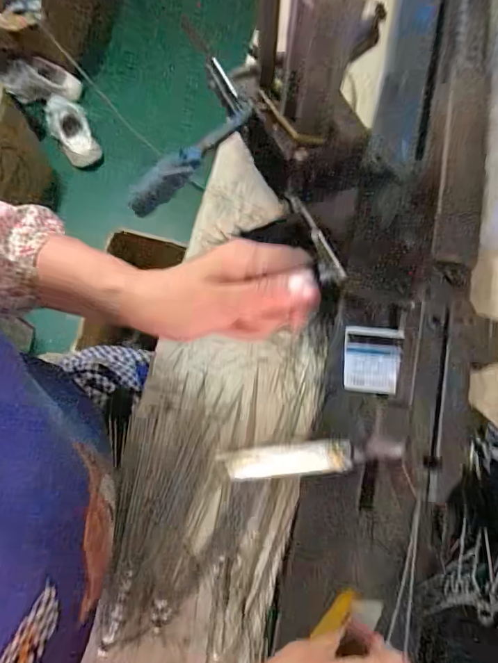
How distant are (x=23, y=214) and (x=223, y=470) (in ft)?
0.761

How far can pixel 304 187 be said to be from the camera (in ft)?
1.269

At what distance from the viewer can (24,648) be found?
0.717 ft

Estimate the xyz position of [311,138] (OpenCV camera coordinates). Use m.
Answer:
(0.047, -0.144, 0.337)

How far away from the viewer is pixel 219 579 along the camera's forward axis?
373mm

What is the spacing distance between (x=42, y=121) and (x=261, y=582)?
4.527 ft

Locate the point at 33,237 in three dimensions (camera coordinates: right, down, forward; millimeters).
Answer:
(-151, -66, 316)

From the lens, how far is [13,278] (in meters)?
0.318

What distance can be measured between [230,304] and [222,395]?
6.69 inches

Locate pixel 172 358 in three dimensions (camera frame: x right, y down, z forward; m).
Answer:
(-0.073, 0.026, 0.428)

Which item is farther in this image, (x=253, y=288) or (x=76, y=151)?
(x=76, y=151)

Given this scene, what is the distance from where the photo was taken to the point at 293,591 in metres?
0.372

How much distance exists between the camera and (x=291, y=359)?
0.425 m

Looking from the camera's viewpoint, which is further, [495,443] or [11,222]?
[495,443]

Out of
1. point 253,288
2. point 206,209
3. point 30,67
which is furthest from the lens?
point 30,67

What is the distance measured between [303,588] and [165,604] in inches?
4.45

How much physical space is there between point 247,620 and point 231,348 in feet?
0.752

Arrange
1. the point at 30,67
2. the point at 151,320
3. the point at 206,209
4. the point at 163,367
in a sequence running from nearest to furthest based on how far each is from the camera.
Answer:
the point at 151,320 → the point at 163,367 → the point at 206,209 → the point at 30,67

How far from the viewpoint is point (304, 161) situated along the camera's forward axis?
354 millimetres

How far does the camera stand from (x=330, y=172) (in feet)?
1.204

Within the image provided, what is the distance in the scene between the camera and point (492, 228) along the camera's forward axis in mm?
447

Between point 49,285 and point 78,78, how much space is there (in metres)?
1.323

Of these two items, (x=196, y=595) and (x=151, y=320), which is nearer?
(x=151, y=320)
